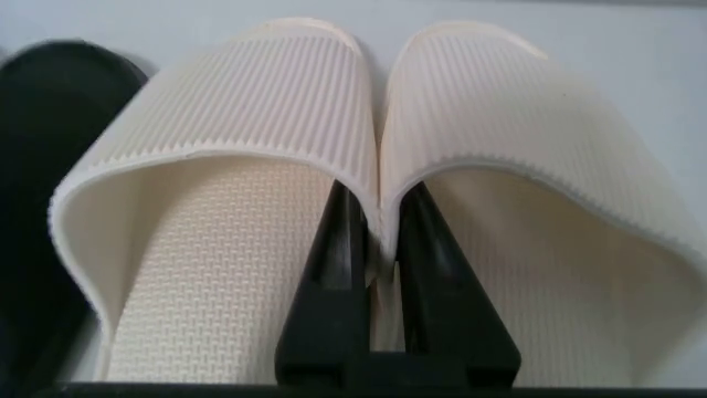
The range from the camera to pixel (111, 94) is 7.0 in.
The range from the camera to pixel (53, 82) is 7.0 in.
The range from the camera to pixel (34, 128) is 7.4 in.
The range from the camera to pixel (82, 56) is 6.8 in.
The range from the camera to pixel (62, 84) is 7.0 in.
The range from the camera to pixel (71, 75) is 7.0 in.
